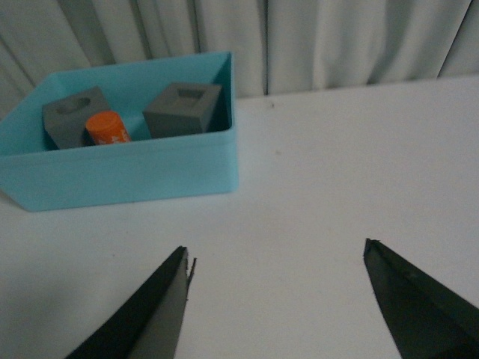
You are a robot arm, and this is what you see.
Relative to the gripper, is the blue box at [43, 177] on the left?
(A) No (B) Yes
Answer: (B) Yes
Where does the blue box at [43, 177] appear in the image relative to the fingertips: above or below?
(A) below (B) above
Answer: (B) above
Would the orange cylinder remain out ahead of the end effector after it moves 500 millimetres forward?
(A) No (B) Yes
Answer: (A) No
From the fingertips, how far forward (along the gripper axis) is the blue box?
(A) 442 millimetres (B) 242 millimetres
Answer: (B) 242 millimetres
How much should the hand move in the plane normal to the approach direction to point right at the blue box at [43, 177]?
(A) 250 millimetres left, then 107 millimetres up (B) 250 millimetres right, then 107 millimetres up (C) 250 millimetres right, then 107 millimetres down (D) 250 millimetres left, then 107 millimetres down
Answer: (D) 250 millimetres left, then 107 millimetres down
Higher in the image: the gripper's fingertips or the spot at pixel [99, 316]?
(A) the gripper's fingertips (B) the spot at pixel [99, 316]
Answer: (A) the gripper's fingertips
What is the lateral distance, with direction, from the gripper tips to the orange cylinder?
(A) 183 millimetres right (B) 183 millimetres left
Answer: (B) 183 millimetres left
